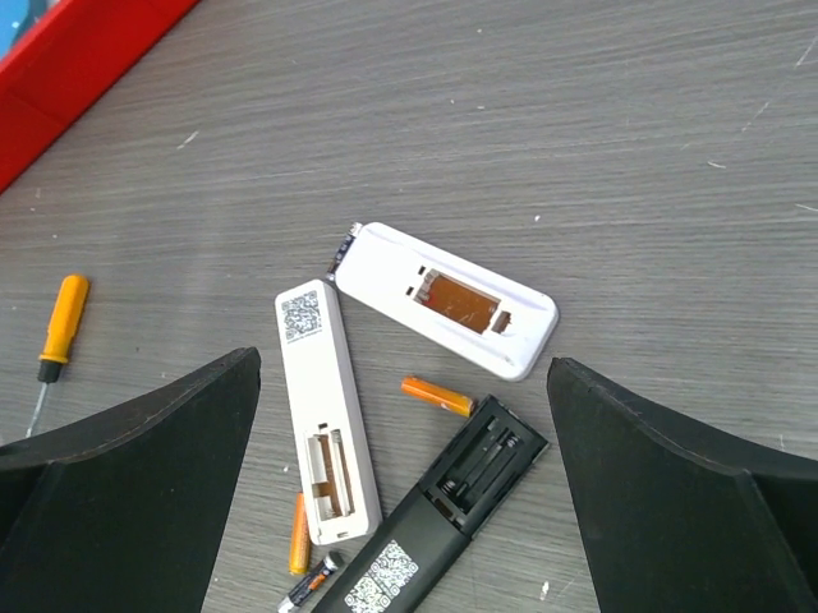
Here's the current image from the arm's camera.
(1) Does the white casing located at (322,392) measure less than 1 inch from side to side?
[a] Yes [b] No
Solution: [b]
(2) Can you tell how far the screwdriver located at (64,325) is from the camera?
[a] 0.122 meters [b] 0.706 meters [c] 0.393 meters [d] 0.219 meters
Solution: [c]
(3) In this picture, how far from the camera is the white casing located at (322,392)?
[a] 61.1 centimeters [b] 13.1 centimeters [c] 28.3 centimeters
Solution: [c]
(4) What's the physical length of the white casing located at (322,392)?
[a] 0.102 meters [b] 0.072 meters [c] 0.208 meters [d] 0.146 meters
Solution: [d]
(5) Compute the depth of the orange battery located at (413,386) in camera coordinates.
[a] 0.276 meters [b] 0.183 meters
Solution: [a]
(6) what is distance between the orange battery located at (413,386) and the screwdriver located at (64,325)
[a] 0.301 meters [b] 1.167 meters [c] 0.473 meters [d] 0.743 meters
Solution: [a]
